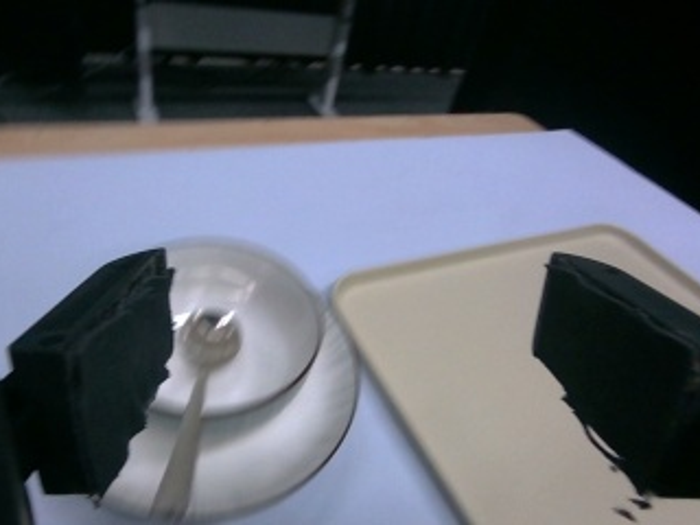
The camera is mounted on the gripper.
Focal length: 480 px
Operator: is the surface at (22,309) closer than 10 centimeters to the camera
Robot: no
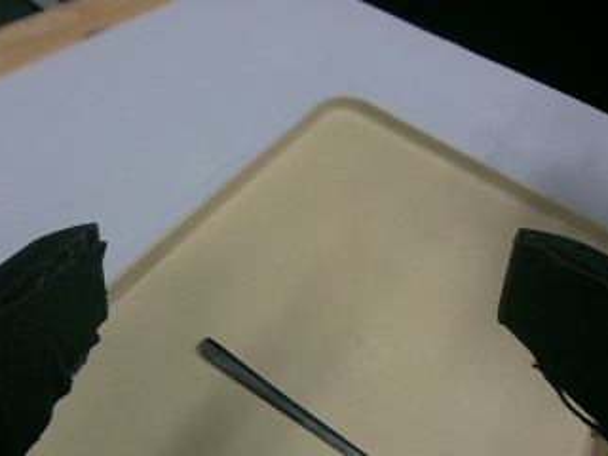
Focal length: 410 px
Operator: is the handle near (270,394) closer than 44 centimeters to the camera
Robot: yes
